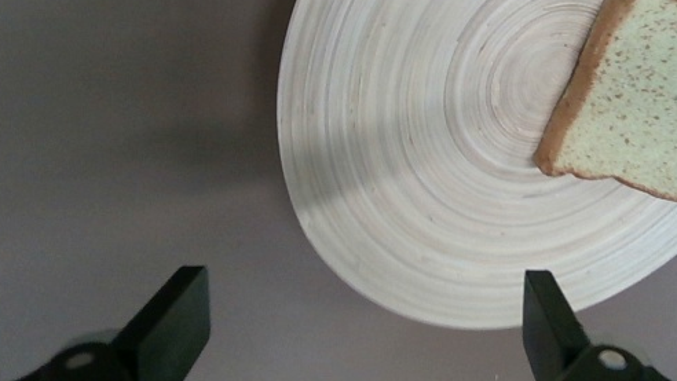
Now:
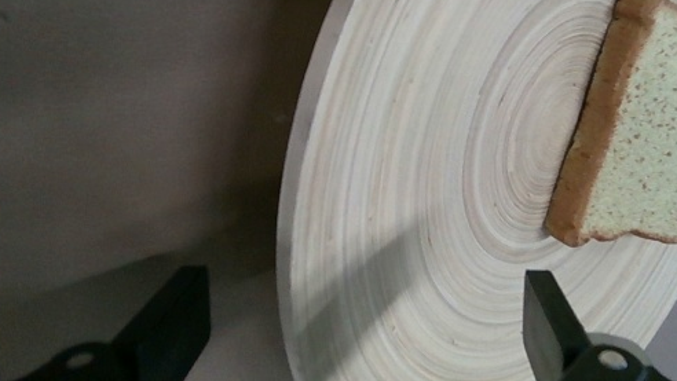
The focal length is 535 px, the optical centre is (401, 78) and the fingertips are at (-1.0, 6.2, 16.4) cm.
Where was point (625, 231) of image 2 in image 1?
[605, 175]
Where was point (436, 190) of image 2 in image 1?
[417, 106]
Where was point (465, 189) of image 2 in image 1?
[447, 111]
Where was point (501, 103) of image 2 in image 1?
[482, 51]
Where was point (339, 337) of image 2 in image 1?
[321, 180]
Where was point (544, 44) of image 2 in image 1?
[527, 9]
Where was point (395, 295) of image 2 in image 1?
[377, 170]
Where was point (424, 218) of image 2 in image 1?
[405, 124]
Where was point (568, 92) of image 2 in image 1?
[559, 51]
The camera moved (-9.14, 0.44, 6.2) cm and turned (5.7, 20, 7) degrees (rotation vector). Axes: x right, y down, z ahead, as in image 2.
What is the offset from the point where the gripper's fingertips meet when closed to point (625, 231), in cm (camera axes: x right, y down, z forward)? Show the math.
In image 1: (605, 175)
Lens distortion: small
Without the rotation = (605, 175) rotated by (-5.7, -20, -7) degrees = (424, 209)
Parallax in x = 424 - 625 = -201 px
Pixels from centre = 424 - 401 = 23 px
Depth = (focal length * move right - pixels from centre * move ahead) / parallax = (535 * (-9.14) - 23 * 6.2) / (-201) = (-4889.9 - 142.6) / (-201) = -5032.5 / (-201) = 25.0 cm
Right of the camera = (x - centre x) * depth / focal length = (625 - 401) * 25.0 / 535 = 10.5 cm
Down from the camera = (y - centre y) * depth / focal length = (231 - 78) * 25.0 / 535 = 7.1 cm
From the fingertips = (right, down, depth) - fingertips = (10.5, 7.1, 25.0) - (-1.0, 6.2, 16.4) = (11.5, 0.9, 8.6) cm
If I closed now, would that point be between the fingertips? no
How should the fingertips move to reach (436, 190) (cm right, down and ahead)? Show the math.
In image 1: (417, 106)
Lens distortion: small
Without the rotation = (417, 106) rotated by (-5.7, -20, -7) degrees = (231, 173)
Parallax in x = 231 - 436 = -205 px
Pixels from centre = 231 - 401 = -170 px
Depth = (focal length * move right - pixels from centre * move ahead) / parallax = (535 * (-9.14) - (-170) * 6.2) / (-205) = (-4889.9 - (-1054)) / (-205) = -3835.9 / (-205) = 18.7 cm
Right of the camera = (x - centre x) * depth / focal length = (436 - 401) * 18.7 / 535 = 1.2 cm
Down from the camera = (y - centre y) * depth / focal length = (190 - 78) * 18.7 / 535 = 3.9 cm
From the fingertips = (right, down, depth) - fingertips = (1.2, 3.9, 18.7) - (-1.0, 6.2, 16.4) = (2.2, -2.3, 2.3) cm
If I closed now, would that point be between the fingertips? no
